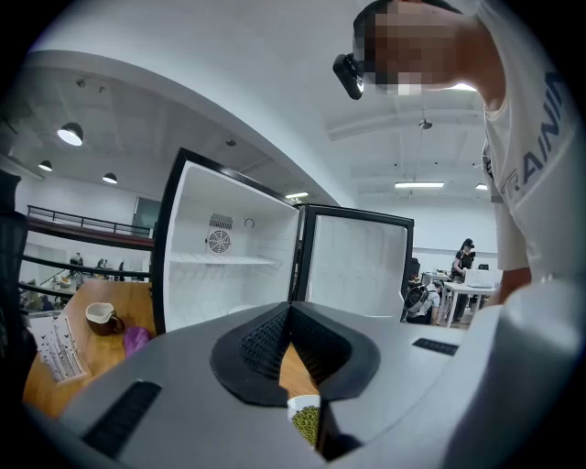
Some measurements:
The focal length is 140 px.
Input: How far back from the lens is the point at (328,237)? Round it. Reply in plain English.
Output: It's roughly 45 centimeters from the lens.
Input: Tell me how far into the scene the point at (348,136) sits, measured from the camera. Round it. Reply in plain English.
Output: I'd estimate 237 centimeters.
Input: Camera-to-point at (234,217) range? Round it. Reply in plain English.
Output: It's roughly 52 centimeters from the lens.
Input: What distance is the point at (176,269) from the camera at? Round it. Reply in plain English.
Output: The depth is 35 centimeters.
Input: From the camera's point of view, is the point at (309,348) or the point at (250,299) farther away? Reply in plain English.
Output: Looks like the point at (250,299).
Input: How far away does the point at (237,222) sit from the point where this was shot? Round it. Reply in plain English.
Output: The camera is 53 centimeters from the point at (237,222).
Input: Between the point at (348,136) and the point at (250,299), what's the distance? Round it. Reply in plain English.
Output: About 319 centimeters.
